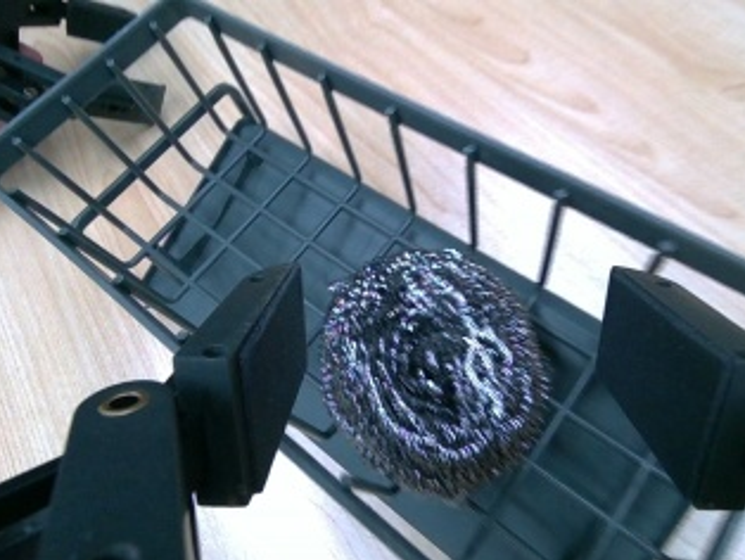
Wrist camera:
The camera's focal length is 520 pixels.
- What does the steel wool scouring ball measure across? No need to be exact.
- 0.05 metres
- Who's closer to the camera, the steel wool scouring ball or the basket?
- The steel wool scouring ball
